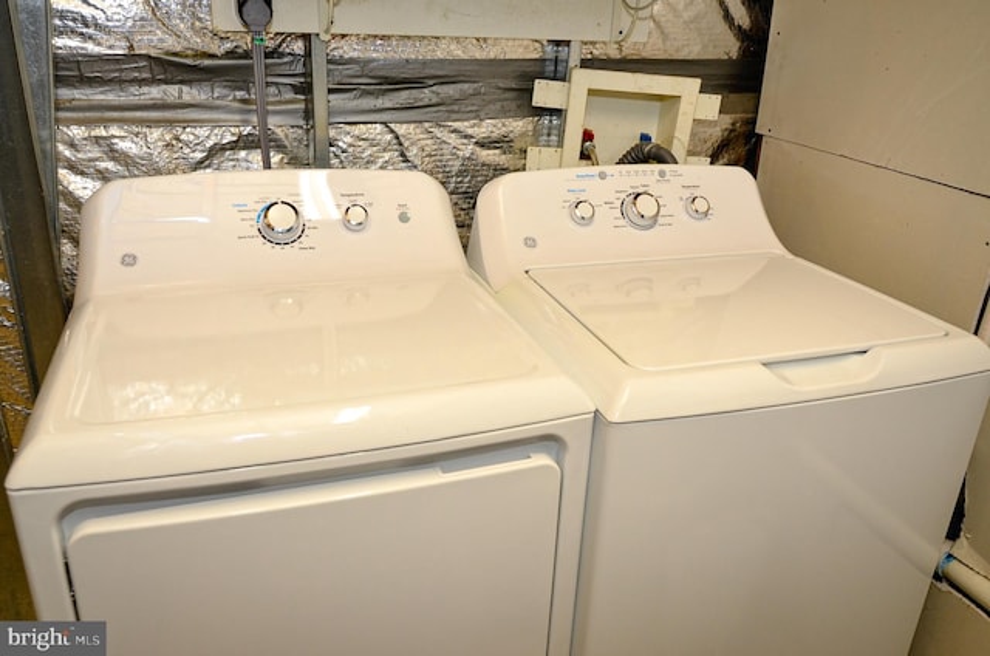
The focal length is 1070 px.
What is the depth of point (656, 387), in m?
1.568
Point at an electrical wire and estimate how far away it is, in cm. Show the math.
Location: (260, 95)
Endpoints: (256, 33), (266, 167)
Size in pixels = sqrt((266 - 256)^2 + (167 - 33)^2) = 134 px
Real size: about 26.0 cm
Depth = focal length * real size / size in pixels = 1070 * 26.0 / 134 = 207.6 cm
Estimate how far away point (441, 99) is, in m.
2.311
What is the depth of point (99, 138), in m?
2.112
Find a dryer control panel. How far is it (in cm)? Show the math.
Location: (265, 229)
Endpoints: (82, 239), (454, 220)
Size in pixels = sqrt((454 - 82)^2 + (239 - 220)^2) = 372 px
Real size: about 66.0 cm
Depth = focal length * real size / size in pixels = 1070 * 66.0 / 372 = 189.8 cm
